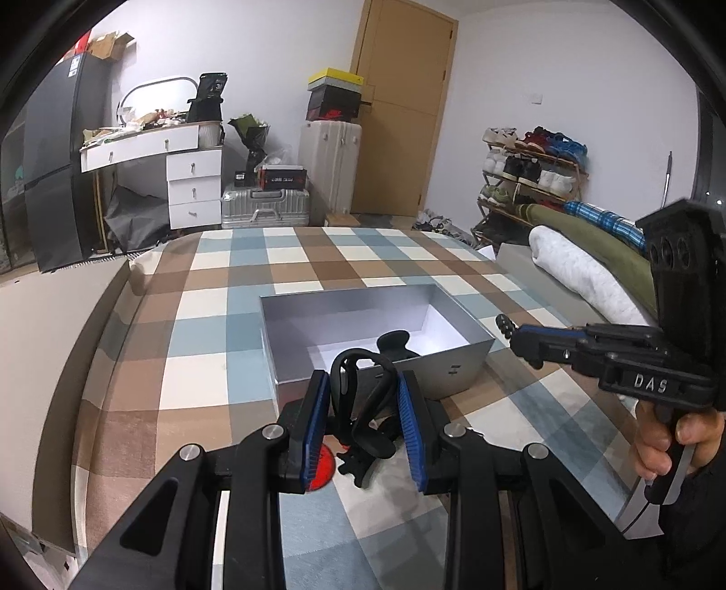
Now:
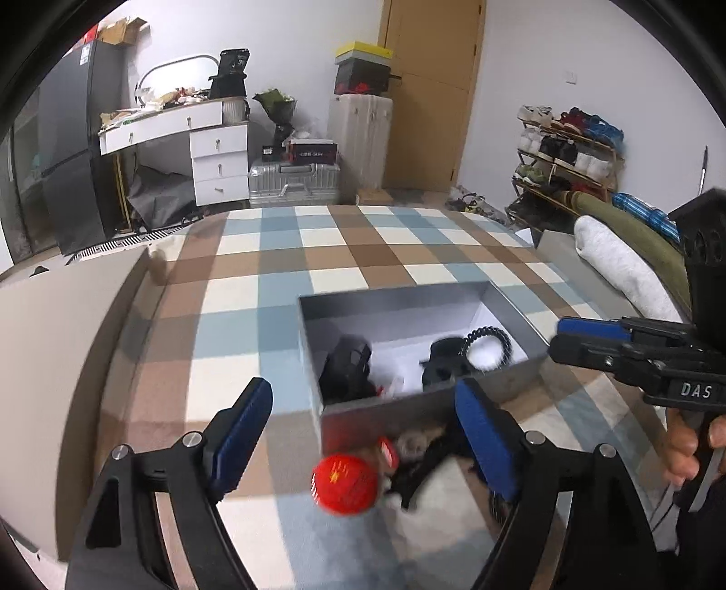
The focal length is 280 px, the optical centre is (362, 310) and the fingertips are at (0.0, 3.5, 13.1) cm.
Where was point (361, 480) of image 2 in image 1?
[316, 459]
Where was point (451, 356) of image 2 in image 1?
[398, 350]
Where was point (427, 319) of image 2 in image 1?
[379, 320]
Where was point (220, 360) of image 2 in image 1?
[192, 358]
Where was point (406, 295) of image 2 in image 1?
[358, 297]
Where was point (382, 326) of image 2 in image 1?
[338, 326]
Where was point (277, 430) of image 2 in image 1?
[240, 416]
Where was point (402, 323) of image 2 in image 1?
[356, 323]
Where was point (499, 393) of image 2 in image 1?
[446, 383]
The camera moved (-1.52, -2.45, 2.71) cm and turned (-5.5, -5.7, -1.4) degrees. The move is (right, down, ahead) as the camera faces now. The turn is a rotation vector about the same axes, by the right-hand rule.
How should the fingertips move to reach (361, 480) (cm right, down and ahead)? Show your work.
Match in image 1: (316, 459)
Lens distortion: too large to triangulate
Estimated depth: about 15.5 cm
Right of the camera: about -0.1 cm
Down from the camera: about 10.9 cm
From the fingertips = (right, down, depth) - fingertips = (-0.1, 10.9, 15.5) - (0.0, 3.5, 13.1) = (-0.1, 7.4, 2.4) cm
Is that point where the fingertips would close? no
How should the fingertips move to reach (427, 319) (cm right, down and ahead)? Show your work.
Match in image 1: (379, 320)
Lens distortion: small
With the camera's turn undone = (379, 320) rotated by (5.5, 5.7, 1.4) degrees = (407, 294)
Disparity in y = 294 - 319 = -25 px
Pixels from centre = 294 - 310 = -16 px
Depth = (focal length * move down - pixels from centre * move ahead) / disparity = (280 * (-2.45) - (-16) * 2.71) / (-25) = (-686 - (-43.36)) / (-25) = -642.64 / (-25) = 25.7 cm
Right of the camera = (x - centre x) * depth / focal length = (427 - 362) * 25.7 / 280 = 6.0 cm
Down from the camera = (y - centre y) * depth / focal length = (319 - 310) * 25.7 / 280 = 0.8 cm
From the fingertips = (right, down, depth) - fingertips = (6.0, 0.8, 25.7) - (0.0, 3.5, 13.1) = (6.0, -2.7, 12.6) cm
Is that point where the fingertips would close? no
